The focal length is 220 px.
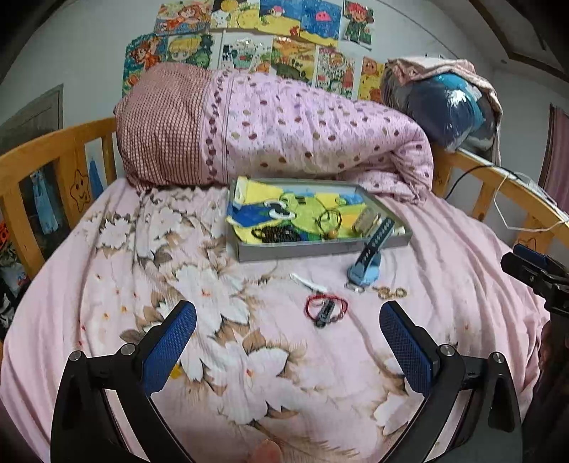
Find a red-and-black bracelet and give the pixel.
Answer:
(325, 307)

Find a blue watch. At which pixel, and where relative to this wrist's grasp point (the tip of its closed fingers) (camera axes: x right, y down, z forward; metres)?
(367, 266), offset (0.114, 0.002, 0.158)

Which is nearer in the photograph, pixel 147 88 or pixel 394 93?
pixel 147 88

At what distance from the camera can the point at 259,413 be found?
14.6cm

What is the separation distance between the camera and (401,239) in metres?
0.387

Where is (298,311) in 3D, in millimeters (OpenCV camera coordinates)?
(15, 86, 254)

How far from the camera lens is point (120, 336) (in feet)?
0.560

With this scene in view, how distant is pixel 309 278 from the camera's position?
0.305 metres

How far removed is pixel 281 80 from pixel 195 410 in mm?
760

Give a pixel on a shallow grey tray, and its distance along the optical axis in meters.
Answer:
[320,249], 0.343 meters

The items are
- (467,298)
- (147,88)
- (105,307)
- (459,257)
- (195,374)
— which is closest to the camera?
(195,374)

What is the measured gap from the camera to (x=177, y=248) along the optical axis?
0.318m

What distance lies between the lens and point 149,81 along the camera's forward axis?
15.97 inches

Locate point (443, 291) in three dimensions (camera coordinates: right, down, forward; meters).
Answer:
(0.268, 0.087, 0.294)

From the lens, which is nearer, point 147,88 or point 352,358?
point 352,358

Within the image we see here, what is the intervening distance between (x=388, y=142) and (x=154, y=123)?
59.8cm

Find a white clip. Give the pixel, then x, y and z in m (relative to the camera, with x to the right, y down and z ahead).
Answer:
(316,287), at (0.042, 0.064, 0.288)

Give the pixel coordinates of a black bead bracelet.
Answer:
(275,234)

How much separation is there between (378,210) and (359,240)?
0.198m

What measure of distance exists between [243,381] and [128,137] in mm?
567

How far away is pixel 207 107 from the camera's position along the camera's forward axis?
16.77 inches

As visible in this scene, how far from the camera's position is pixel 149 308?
0.221 metres

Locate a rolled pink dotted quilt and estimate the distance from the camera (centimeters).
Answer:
(277, 132), 45.6 centimeters
